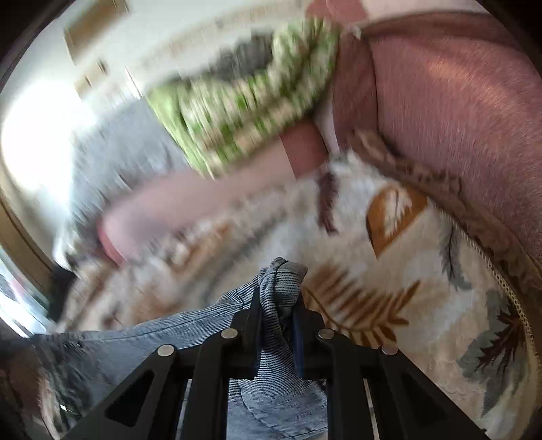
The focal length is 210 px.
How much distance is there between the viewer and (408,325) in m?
0.184

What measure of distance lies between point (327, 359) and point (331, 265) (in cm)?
22.6

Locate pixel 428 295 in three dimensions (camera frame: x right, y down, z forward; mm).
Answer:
(185, 70, 194)

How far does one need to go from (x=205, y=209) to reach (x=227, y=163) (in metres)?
0.155

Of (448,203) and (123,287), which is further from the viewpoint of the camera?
(123,287)

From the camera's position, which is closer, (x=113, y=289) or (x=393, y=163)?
(x=393, y=163)

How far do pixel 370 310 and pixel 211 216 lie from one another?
17.16 inches

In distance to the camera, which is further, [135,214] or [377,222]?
[135,214]

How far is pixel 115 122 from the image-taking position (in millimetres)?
448

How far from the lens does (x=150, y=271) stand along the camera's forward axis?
1.496 feet

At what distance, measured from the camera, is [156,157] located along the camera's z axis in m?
0.420

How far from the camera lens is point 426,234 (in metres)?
0.246

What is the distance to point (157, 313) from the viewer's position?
340 mm

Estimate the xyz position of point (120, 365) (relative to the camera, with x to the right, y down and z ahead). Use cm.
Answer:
(-19.0, 15.6, 16.5)

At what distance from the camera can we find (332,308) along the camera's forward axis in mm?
241

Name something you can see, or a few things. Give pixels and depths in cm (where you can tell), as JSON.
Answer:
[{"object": "pants", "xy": [169, 335]}, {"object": "green patterned cloth", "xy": [244, 102], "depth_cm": 32.5}, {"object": "blanket", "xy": [423, 288], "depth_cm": 20.3}]

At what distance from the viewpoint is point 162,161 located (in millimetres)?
429

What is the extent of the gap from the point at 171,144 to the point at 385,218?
475mm
